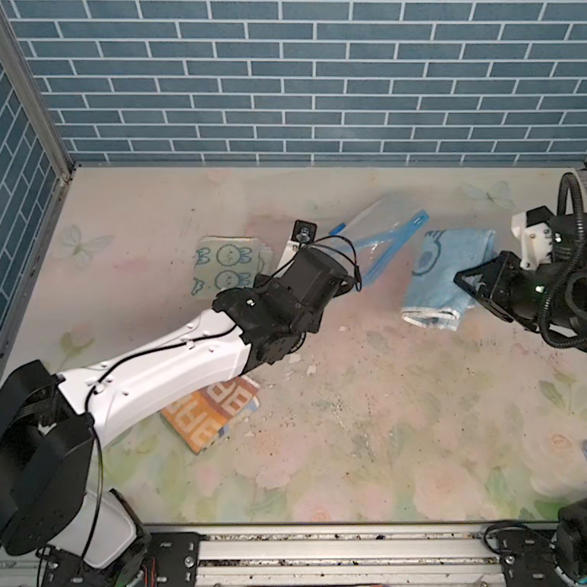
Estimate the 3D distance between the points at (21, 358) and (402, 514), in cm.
67.2
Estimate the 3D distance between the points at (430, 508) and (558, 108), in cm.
81.1
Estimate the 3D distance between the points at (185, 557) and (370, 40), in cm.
87.8
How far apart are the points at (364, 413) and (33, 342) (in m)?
0.58
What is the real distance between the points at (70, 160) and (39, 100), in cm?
18.3
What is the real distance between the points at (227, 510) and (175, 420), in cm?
15.0
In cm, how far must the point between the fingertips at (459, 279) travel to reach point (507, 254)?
11.3
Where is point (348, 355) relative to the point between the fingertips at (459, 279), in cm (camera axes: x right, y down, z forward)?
-13.8, 15.2, 19.7
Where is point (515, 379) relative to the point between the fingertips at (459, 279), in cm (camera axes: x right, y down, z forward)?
13.7, 18.6, 16.9
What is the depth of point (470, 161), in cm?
128.1
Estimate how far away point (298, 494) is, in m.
0.81
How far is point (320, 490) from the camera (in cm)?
81.6
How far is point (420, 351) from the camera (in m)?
0.96
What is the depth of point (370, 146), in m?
1.23
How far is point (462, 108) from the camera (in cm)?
115.5
